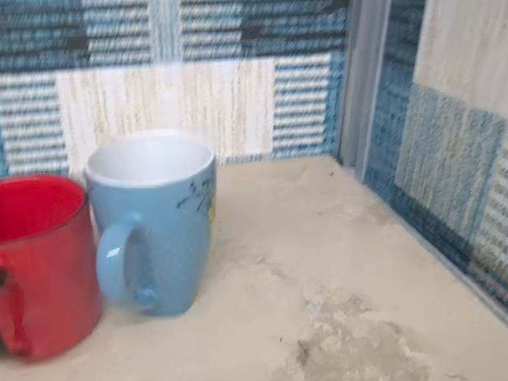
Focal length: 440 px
Which direction should a lid resting on the blue mug at column 153, row 224 be shifted in the image to cover the red mug at column 23, row 260 instead, left or right? left
Viewed from the camera, which direction does the red mug at column 23, row 260 move if it trades places with the blue mug at column 153, row 224: right or left? right
